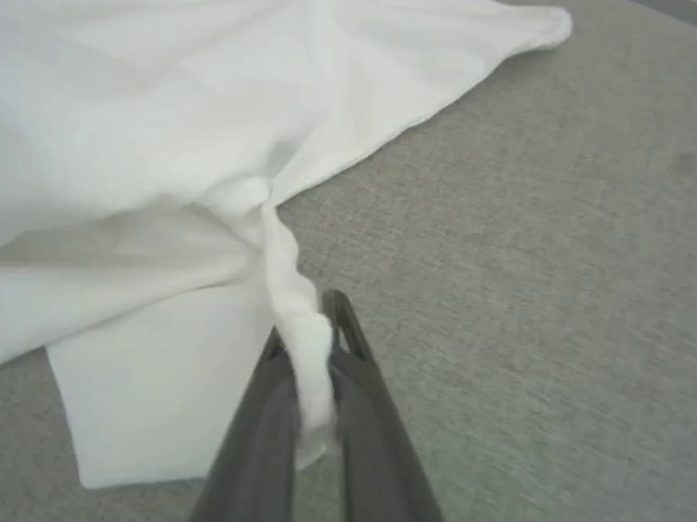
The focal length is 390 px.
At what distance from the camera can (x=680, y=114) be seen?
0.607 feet

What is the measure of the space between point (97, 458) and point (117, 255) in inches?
2.43

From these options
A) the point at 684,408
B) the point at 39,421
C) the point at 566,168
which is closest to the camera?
the point at 39,421

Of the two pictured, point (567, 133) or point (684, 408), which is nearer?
point (684, 408)

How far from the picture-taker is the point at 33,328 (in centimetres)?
10.8

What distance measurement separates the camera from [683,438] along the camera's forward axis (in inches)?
5.04

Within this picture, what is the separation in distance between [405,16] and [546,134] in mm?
79

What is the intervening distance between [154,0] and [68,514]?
0.641ft

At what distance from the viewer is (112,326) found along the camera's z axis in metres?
0.118

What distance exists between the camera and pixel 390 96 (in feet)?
0.534

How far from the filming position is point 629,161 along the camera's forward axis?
0.168m

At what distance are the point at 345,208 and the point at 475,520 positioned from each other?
103mm

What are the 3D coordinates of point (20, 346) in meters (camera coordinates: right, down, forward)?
(-0.101, 0.027, 0.107)

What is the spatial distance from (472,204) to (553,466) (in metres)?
0.088

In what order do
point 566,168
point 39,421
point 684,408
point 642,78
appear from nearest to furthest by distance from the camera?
1. point 39,421
2. point 684,408
3. point 566,168
4. point 642,78

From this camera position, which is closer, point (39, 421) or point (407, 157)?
point (39, 421)

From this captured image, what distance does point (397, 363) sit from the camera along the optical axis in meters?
0.124

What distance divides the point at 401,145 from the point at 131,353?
123mm

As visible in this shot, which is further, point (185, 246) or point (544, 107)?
point (544, 107)

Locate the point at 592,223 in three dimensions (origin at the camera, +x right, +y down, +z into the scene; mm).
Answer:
(88, -13, 153)

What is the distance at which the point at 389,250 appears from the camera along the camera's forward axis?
0.450 feet

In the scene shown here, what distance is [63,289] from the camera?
0.113 metres

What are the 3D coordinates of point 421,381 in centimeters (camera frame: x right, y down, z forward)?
(2.2, 3.7, 12.3)
